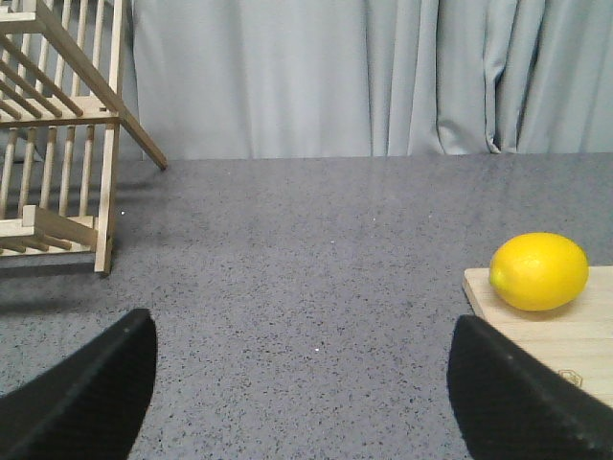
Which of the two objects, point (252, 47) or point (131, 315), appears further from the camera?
point (252, 47)

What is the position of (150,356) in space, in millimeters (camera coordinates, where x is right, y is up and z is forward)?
(-35, -33, 107)

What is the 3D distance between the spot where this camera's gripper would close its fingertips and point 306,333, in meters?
0.32

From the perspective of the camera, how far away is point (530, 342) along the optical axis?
38.9cm

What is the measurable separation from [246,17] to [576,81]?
0.51 m

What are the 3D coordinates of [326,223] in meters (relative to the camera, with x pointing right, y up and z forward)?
(0.024, -0.016, 0.595)

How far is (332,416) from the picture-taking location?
355mm

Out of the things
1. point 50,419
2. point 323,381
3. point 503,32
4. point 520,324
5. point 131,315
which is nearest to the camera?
point 50,419

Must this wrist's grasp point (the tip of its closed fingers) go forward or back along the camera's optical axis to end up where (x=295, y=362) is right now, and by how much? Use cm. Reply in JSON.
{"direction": "forward", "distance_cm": 28.4}

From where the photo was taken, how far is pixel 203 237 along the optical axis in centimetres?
57.3

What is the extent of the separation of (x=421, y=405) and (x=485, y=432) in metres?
0.29

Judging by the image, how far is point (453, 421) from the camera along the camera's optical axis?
0.35 meters

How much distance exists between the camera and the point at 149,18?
65.8 centimetres

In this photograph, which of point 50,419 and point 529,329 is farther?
point 529,329

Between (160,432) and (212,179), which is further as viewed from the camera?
(212,179)

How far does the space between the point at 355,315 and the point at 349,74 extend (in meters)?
0.40

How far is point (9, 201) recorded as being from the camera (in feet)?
1.77

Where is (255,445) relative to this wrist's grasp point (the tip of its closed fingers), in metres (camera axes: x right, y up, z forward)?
(-0.036, -0.132, 0.220)

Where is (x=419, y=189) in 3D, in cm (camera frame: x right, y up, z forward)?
(15.8, 3.1, 66.9)

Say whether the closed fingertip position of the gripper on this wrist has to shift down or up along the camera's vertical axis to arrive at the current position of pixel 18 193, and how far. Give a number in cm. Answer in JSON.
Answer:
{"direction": "up", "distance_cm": 5.3}

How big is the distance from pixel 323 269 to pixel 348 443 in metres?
0.20

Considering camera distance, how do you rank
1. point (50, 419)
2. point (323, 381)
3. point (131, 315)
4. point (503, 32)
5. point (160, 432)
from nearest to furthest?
point (50, 419), point (131, 315), point (160, 432), point (323, 381), point (503, 32)

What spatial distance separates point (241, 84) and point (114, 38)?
19.5 centimetres

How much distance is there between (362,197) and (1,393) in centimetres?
45.2

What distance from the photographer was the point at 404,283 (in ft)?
1.60

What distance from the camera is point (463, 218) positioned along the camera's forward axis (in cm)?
60.0

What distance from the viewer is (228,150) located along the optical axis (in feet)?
2.53
